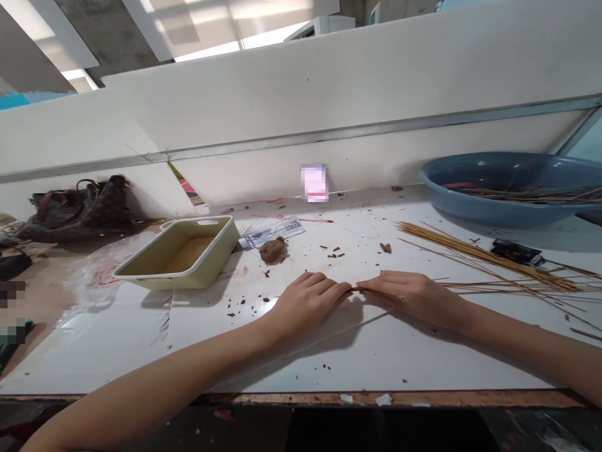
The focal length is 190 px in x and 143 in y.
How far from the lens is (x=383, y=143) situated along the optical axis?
0.589 metres

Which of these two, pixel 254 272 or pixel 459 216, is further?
pixel 459 216

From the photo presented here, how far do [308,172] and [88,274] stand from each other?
2.157ft

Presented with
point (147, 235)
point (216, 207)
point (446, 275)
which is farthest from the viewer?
point (216, 207)

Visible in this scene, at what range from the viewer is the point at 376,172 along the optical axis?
2.276 ft

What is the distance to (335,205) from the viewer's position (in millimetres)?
690

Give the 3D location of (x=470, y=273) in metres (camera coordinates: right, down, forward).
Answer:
(0.334, 0.124, 0.384)

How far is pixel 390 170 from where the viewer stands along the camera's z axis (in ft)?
2.229

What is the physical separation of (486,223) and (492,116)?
38.1 cm

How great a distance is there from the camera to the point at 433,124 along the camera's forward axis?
1.706ft

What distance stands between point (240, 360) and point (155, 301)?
0.980 ft

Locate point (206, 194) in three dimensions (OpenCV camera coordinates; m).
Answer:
(-0.380, -0.165, 0.774)

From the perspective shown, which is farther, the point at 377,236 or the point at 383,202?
the point at 383,202

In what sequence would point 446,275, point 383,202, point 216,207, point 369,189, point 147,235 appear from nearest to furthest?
1. point 446,275
2. point 147,235
3. point 383,202
4. point 369,189
5. point 216,207

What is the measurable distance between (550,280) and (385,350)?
1.157 feet

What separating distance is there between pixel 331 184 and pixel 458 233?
0.444 meters

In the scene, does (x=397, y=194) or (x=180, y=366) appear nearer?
(x=180, y=366)

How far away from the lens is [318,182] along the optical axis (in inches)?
25.94

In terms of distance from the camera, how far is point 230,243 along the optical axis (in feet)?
1.658

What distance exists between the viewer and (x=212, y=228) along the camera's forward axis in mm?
580

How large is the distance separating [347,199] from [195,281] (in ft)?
1.875

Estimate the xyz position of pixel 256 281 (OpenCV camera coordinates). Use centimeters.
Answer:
(-9.9, 16.4, 43.0)

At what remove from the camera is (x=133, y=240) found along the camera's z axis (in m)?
0.616
